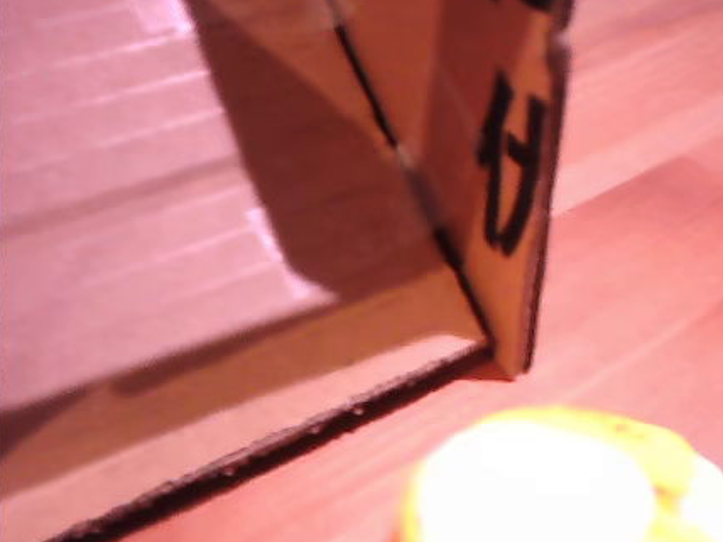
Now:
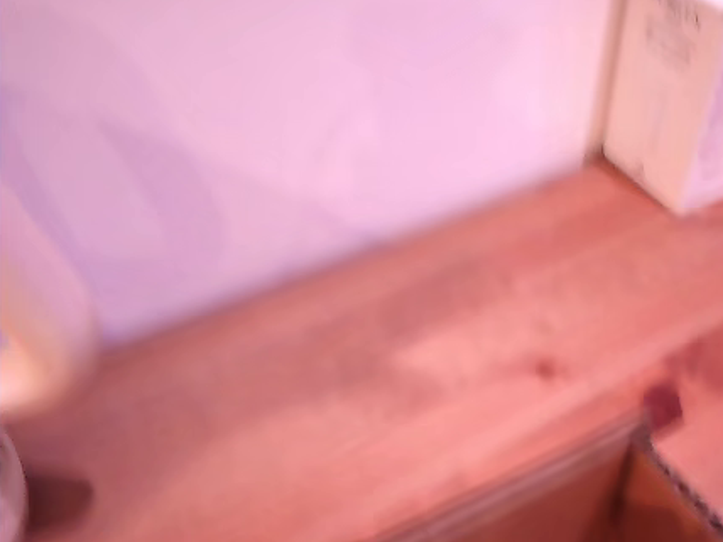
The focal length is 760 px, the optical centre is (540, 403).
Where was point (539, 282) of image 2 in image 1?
out of view
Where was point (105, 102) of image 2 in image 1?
out of view
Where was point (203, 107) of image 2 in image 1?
out of view
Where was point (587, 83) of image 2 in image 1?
out of view
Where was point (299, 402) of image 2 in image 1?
out of view
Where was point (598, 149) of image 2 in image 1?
out of view
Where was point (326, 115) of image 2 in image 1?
out of view
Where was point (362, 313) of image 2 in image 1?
out of view
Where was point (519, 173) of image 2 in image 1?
out of view
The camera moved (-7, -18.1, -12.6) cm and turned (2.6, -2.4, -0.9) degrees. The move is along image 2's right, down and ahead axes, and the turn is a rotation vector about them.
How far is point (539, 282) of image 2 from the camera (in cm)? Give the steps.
In image 1: out of view, so can't triangulate
Depth ≈ 50.2 cm
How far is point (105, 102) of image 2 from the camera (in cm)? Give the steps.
In image 1: out of view, so can't triangulate
Depth ≈ 35.9 cm
